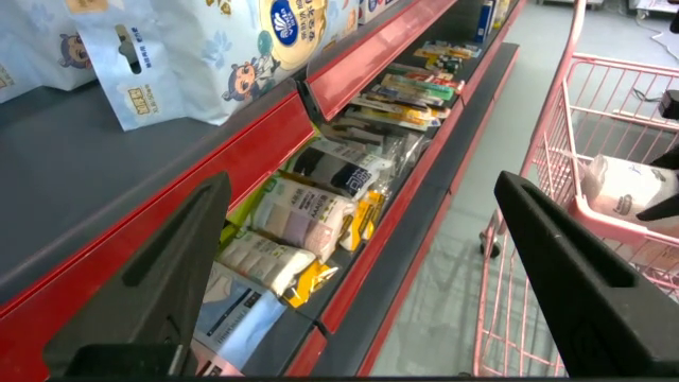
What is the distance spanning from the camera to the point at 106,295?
0.242 ft

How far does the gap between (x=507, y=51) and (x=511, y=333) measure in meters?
1.77

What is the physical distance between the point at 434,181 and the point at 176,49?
3.959 feet

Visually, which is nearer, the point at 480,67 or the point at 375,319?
the point at 375,319

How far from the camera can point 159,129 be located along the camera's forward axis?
23.8 centimetres

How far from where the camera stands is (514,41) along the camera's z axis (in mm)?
2575

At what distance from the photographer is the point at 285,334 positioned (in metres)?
0.56

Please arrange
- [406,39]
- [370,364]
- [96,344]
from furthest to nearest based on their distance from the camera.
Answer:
[370,364] → [406,39] → [96,344]

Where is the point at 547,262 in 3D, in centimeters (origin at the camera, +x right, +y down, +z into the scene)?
(6.0, 1.8, 10.0)

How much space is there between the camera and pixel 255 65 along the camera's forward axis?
0.763 feet

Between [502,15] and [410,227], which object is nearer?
[410,227]

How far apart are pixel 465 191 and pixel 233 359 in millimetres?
1220

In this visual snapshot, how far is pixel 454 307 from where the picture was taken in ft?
3.67

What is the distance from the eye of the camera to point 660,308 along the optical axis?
75 mm

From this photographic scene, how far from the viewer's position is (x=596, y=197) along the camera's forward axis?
0.46 metres

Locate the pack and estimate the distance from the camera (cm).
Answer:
(622, 186), 45.2 cm

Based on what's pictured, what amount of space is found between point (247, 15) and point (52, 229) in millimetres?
160

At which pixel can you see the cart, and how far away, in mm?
[560, 77], 670 mm

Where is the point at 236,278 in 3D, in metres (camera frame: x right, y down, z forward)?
(-0.172, 0.134, 0.592)
